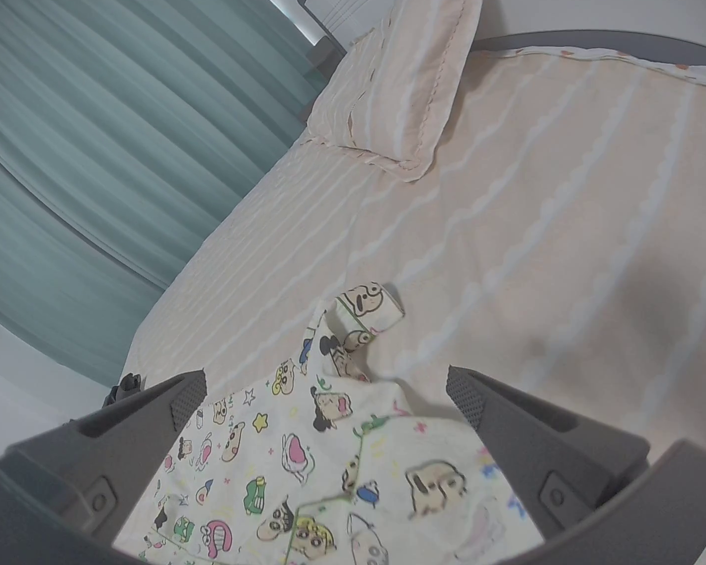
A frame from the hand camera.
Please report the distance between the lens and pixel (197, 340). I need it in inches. About 22.0 inches.
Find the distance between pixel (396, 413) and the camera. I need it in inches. Close to 7.4 inches.
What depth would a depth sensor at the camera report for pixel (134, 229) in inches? It's about 47.4 inches away.
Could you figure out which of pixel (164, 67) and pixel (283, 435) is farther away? It would be pixel (164, 67).
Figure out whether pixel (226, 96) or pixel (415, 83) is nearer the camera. Closer: pixel (415, 83)
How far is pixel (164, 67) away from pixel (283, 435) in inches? It's about 63.4 inches.
